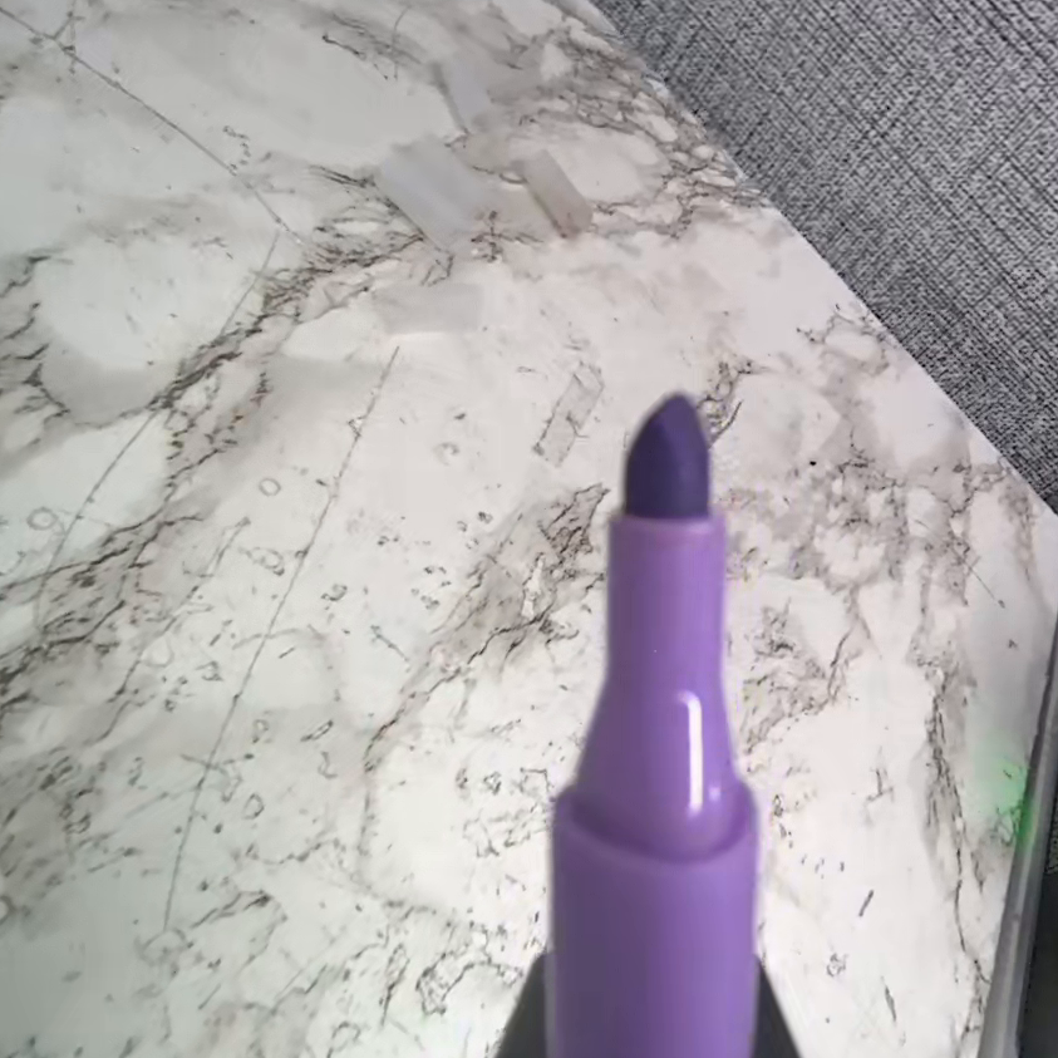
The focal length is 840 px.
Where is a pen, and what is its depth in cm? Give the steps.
Pixel: (662, 790)
Edges: (551, 823), (757, 823)
Size in pixels = 757 - 551 = 206 px
Real size ≈ 1.4 cm
Depth = focal length * real size / size in pixels = 840 * 1.4 / 206 = 5.7 cm
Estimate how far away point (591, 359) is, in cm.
34.8
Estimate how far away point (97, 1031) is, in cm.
15.8
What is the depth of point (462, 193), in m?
0.36
